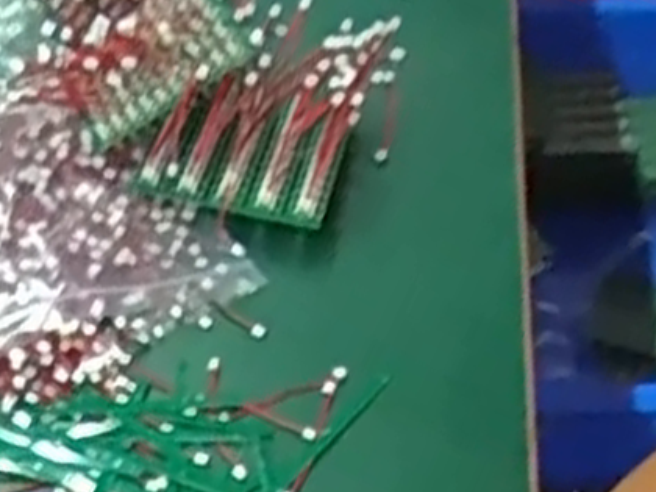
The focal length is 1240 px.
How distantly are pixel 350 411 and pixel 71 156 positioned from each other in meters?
0.177

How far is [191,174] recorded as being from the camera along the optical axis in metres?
0.557

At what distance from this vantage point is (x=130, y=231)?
0.535 meters

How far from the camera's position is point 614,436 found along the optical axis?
31.01 inches

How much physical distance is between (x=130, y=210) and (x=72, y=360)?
3.08 inches

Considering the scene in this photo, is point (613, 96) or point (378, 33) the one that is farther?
point (613, 96)

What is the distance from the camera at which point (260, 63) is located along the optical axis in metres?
0.549

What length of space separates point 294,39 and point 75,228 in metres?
0.145

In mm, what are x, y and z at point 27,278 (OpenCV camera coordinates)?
(-123, 13, 505)

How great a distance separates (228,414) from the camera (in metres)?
0.498

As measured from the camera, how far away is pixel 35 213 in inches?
21.11

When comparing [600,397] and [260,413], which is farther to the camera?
[600,397]

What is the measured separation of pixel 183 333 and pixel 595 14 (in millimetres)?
621

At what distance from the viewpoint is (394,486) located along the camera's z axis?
49.5 centimetres

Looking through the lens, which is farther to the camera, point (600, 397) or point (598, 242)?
point (598, 242)

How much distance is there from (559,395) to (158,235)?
36.6 centimetres

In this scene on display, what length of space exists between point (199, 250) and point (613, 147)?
0.598 m

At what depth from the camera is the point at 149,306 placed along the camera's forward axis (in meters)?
0.520

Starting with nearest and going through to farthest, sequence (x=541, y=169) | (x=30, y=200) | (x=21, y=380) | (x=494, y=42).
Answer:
(x=21, y=380) < (x=30, y=200) < (x=494, y=42) < (x=541, y=169)

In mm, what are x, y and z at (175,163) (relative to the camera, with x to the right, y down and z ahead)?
(-67, -36, 542)

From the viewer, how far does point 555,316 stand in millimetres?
975

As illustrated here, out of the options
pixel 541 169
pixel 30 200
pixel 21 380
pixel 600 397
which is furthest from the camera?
pixel 541 169

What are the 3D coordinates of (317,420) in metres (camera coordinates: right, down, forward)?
(-0.004, 0.071, 0.501)
